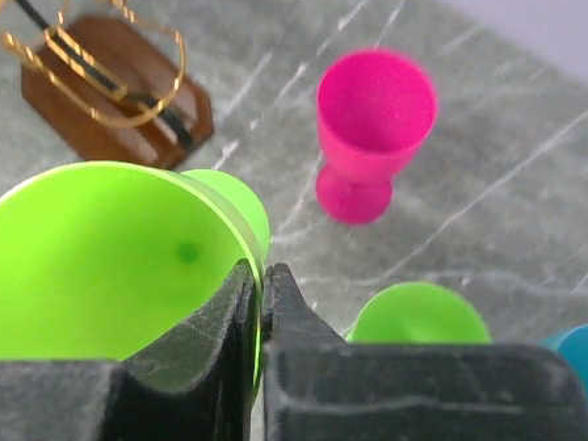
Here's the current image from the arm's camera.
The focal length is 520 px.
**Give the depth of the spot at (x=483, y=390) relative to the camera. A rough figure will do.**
3 cm

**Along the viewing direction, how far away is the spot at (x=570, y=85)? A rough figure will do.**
54 cm

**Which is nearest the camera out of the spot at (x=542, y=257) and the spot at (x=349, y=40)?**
The spot at (x=542, y=257)

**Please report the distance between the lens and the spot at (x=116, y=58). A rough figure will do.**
54 cm

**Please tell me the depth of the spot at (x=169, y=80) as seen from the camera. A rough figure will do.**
54 cm

